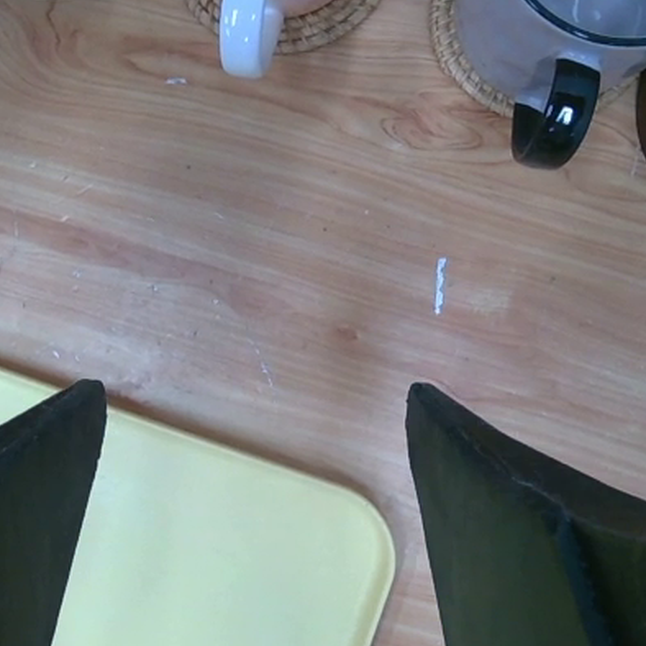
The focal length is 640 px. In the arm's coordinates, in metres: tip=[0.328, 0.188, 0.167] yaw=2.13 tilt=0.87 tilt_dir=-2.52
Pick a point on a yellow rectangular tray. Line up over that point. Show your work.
Yellow rectangular tray: pixel (228, 586)
Going straight down, the gripper lands at: (290, 357)
Gap right in the image ≈ -0.029 m
Gap up in the image ≈ -0.109 m
Image right, in the arm's axes = (cos(yaw), sin(yaw)) = (cos(2.13), sin(2.13)) = (-0.531, 0.848)
Image up, in the arm's axes = (-sin(yaw), cos(yaw)) = (-0.848, -0.531)
Move = gap right · image right + gap up · image up = -0.029 · (-0.531, 0.848) + (-0.109) · (-0.848, -0.531) = (0.108, 0.033) m
Goal = tip + move = (0.328, 0.188) + (0.108, 0.033) = (0.436, 0.221) m
Length of the move = √(0.108² + 0.033²) = 0.113 m
Lined up already (within 0.02 m)? 0.113 ≥ 0.02, so no
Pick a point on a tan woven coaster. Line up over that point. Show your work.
Tan woven coaster: pixel (309, 31)
Going straight down, the gripper lands at: (290, 357)
Gap right in the image ≈ 0.009 m
Gap up in the image ≈ 0.149 m
Image right, in the arm's axes = (cos(yaw), sin(yaw)) = (cos(2.13), sin(2.13)) = (-0.531, 0.848)
Image up, in the arm's axes = (-sin(yaw), cos(yaw)) = (-0.848, -0.531)
Move = gap right · image right + gap up · image up = 0.009 · (-0.531, 0.848) + 0.149 · (-0.848, -0.531) = (-0.131, -0.071) m
Goal = tip + move = (0.328, 0.188) + (-0.131, -0.071) = (0.197, 0.117) m
Length of the move = √((-0.131)² + (-0.071)²) = 0.149 m
Lined up already (within 0.02 m)? 0.149 ≥ 0.02, so no
